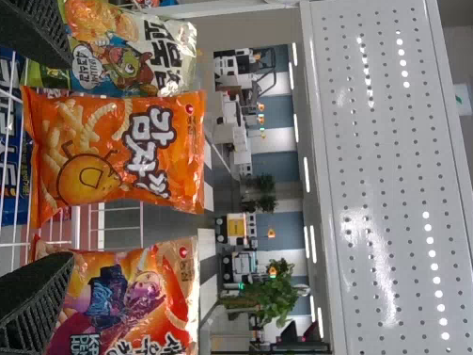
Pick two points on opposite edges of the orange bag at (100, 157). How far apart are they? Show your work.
Real size ~ 21.2 cm
Edge pixels: (32, 157), (202, 157)
Size in the image = 202 - 32 = 170 px
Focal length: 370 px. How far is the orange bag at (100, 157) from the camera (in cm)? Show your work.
Depth = focal length * real size / size in the image = 370 * 21.2 / 170 = 46.1 cm
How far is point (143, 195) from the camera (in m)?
0.463
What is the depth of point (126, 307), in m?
0.409
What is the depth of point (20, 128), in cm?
46.6
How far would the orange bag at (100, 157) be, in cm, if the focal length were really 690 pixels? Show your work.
Depth = focal length * real size / size in the image = 690 * 21.2 / 170 = 86.0 cm
